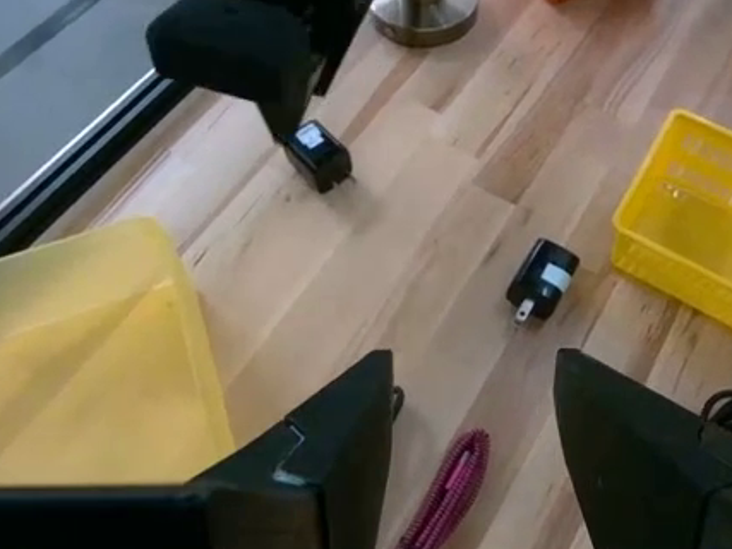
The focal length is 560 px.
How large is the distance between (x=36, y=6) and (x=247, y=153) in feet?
6.055

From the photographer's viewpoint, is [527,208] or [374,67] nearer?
[527,208]

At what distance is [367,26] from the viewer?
49.8 cm

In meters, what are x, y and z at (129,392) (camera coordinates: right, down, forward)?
(-0.146, 0.074, 0.365)

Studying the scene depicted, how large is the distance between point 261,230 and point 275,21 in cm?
18.9

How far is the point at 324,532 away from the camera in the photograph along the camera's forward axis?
0.060 m

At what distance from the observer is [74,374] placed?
37.4cm

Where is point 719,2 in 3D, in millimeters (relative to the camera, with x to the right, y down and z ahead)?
(334, -258, 489)

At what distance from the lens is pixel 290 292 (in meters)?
0.388

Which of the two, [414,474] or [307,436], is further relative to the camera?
[414,474]

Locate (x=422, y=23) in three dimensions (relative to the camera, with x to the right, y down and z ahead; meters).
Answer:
(0.049, -0.214, 0.473)

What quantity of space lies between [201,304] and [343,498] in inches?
13.40

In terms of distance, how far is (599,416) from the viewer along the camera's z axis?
7.9 cm

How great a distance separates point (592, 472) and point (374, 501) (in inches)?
1.34

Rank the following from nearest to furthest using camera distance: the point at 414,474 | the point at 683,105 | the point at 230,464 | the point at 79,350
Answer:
1. the point at 230,464
2. the point at 414,474
3. the point at 79,350
4. the point at 683,105

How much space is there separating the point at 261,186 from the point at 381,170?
9.1 cm

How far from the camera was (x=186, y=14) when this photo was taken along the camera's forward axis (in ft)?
0.787

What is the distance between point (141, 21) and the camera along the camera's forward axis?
178.9cm

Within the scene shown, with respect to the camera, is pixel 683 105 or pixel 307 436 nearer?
pixel 307 436

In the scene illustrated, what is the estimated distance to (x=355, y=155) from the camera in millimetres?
437

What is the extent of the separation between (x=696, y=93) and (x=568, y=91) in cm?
11.2

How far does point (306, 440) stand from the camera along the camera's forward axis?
2.76 inches

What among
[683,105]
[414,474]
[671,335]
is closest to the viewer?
[414,474]
